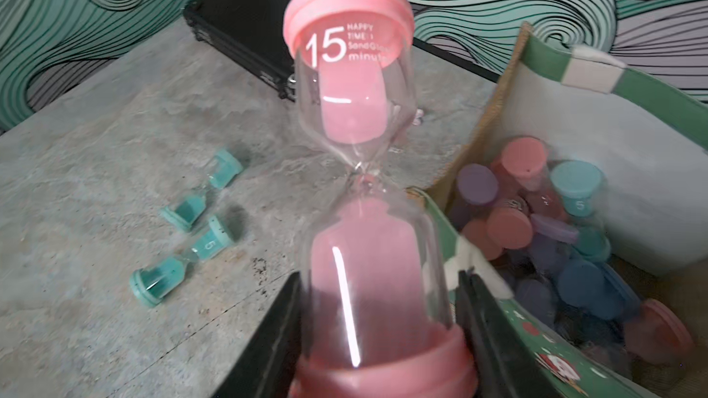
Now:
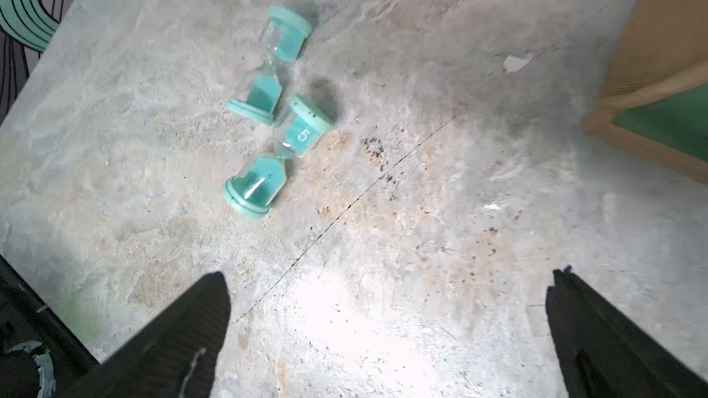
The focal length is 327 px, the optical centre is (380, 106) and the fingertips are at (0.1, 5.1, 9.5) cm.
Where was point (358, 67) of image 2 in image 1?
[266, 203]
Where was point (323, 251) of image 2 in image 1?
[192, 348]
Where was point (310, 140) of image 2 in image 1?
[213, 250]
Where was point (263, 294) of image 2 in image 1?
[123, 383]
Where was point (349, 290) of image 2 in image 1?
[202, 386]
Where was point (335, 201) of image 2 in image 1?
[216, 305]
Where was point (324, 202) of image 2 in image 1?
[207, 305]
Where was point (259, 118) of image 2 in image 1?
[181, 225]
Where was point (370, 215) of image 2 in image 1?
[240, 320]
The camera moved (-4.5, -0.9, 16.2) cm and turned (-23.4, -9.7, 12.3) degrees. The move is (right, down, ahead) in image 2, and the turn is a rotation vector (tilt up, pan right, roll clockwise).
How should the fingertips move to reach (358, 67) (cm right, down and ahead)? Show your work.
Same point in image 1: (266, 203)
Lens distortion: small, but non-square pixels can throw off triangulation
Estimated depth ≈ 31.3 cm
Right of the camera ≈ -2.2 cm
Down from the camera ≈ -3.5 cm
Offset = (right, down, depth) - fingertips = (-2.2, -3.5, 31.3) - (0.1, 5.1, 9.5) = (-2.3, -8.6, 21.8) cm
If I closed now, would that point be between the fingertips? no
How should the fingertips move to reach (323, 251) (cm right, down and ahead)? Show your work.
Same point in image 1: (192, 348)
Lens distortion: small, but non-square pixels can throw off triangulation
Estimated depth ≈ 28.1 cm
Right of the camera ≈ -4.9 cm
Down from the camera ≈ 11.6 cm
Offset = (right, down, depth) - fingertips = (-4.9, 11.6, 28.1) - (0.1, 5.1, 9.5) = (-5.0, 6.5, 18.6) cm
If I closed now, would that point be between the fingertips? no
